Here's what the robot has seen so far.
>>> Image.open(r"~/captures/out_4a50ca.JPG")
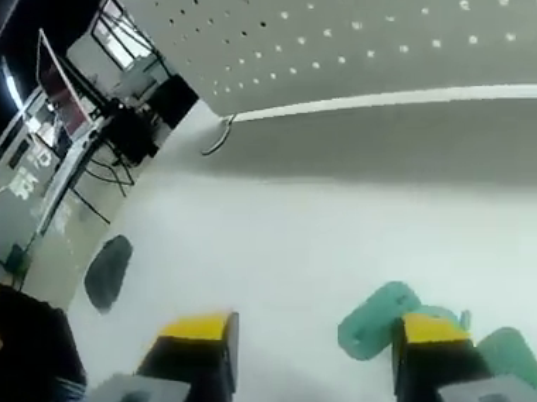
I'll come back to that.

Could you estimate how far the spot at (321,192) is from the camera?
The depth is 21.2 centimeters.
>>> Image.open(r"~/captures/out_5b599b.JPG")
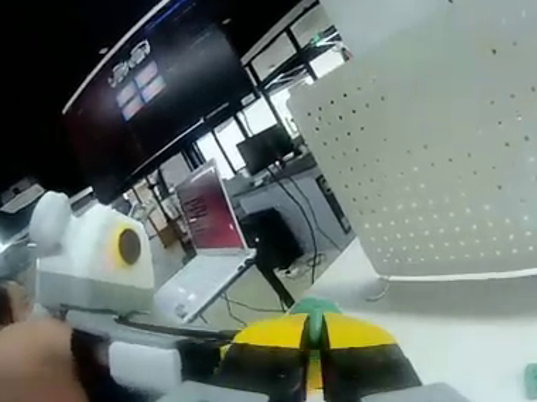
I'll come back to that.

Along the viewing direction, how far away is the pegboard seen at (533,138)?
It's 22.1 centimeters away.
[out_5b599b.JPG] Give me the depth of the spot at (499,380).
It's roughly 20.6 centimeters from the lens.
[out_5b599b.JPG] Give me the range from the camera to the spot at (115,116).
Roughly 71.2 centimeters from the viewpoint.
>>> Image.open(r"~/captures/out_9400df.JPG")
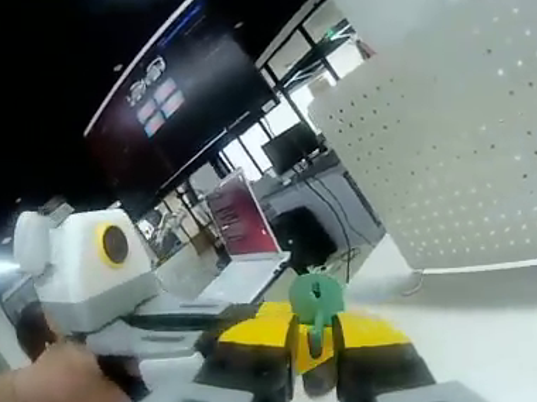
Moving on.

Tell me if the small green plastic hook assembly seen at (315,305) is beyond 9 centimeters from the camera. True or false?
True
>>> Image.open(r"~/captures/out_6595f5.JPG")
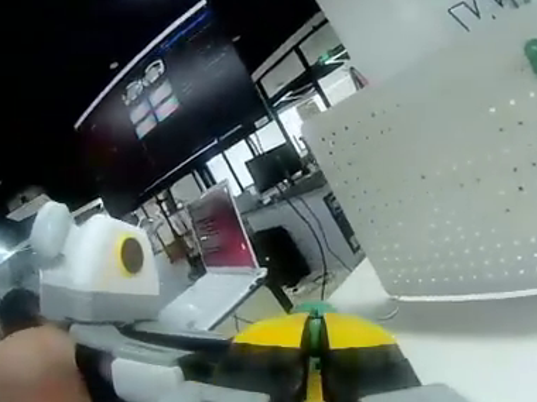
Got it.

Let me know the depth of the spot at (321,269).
Around 271.5 centimeters.
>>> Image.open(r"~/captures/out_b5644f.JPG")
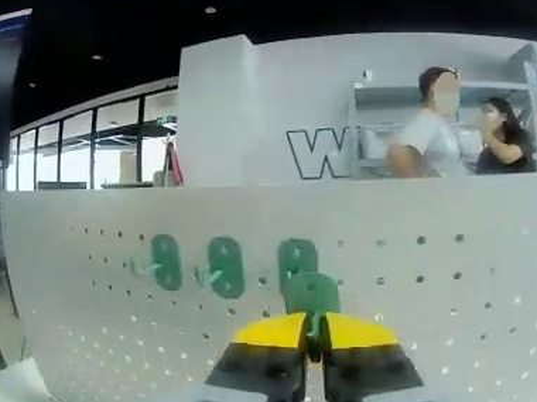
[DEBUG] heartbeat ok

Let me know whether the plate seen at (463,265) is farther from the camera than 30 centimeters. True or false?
False
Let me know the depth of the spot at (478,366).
It's roughly 15.5 centimeters from the lens.
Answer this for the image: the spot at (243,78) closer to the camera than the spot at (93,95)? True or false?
True
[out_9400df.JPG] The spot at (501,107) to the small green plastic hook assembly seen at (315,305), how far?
Close to 29.1 centimeters.
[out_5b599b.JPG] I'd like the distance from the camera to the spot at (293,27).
Approximately 375.6 centimeters.
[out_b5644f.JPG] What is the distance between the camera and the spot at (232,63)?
I'd estimate 266.6 centimeters.
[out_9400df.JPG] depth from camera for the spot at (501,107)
About 23.9 centimeters from the camera.
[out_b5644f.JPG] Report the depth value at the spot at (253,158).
276.1 centimeters or so.
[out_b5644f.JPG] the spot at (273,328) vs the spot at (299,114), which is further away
The spot at (299,114) is the more distant one.
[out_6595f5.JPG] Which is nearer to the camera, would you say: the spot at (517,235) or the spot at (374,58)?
The spot at (517,235) is closer to the camera.
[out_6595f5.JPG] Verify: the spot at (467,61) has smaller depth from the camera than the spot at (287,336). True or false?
False
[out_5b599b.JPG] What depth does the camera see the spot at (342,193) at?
It's 47.9 centimeters away.
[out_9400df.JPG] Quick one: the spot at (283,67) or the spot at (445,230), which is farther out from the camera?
the spot at (283,67)
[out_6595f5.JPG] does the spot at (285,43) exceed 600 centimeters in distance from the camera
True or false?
False
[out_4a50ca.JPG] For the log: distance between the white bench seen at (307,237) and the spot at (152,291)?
Straight line: 17.6 centimeters.
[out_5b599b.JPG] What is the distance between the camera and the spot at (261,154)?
Roughly 301.2 centimeters.
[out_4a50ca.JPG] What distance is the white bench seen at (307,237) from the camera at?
It's roughly 19.6 centimeters from the lens.
